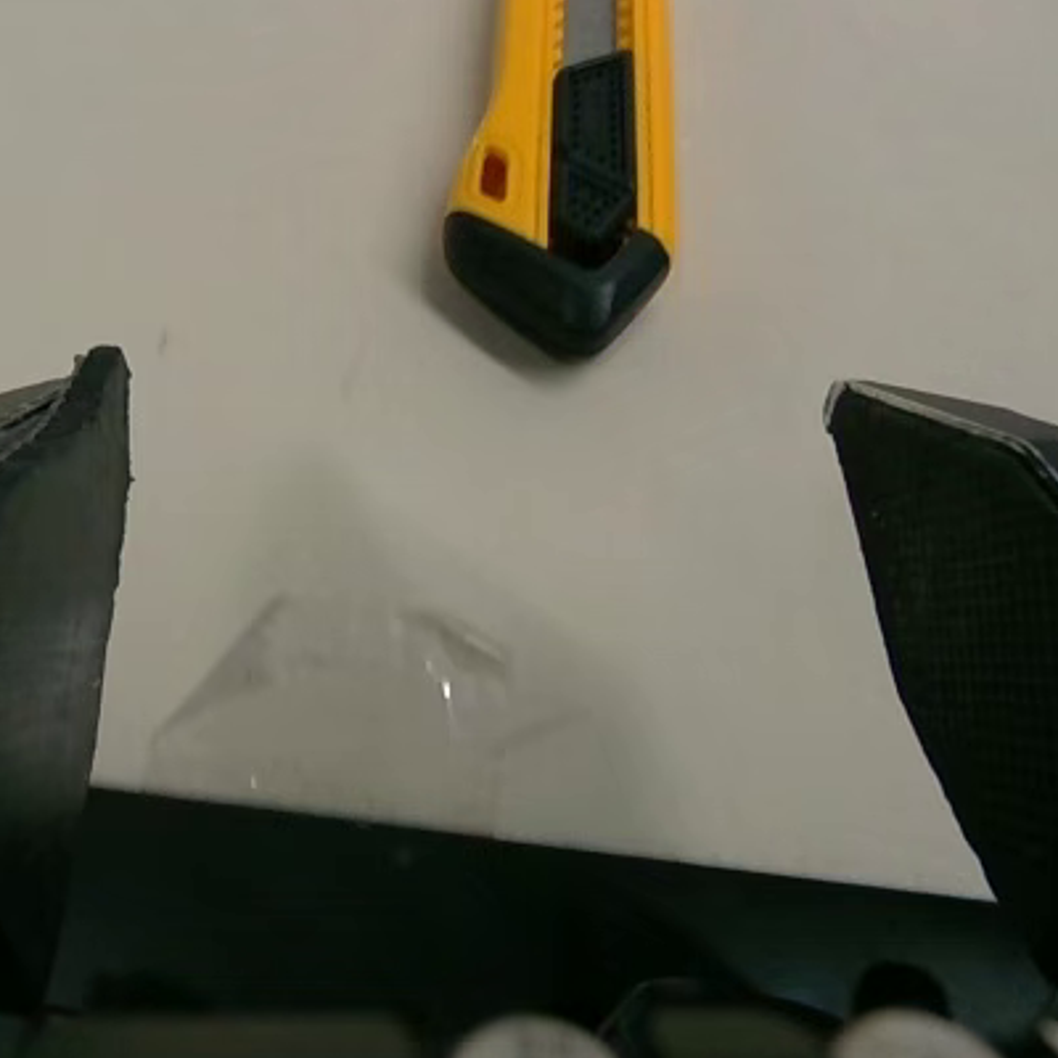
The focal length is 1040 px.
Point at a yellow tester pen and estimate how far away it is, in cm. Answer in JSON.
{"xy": [559, 226], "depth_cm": 15.2}
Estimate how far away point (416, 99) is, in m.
0.17
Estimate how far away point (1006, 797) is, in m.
0.07
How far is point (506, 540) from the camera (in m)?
0.14
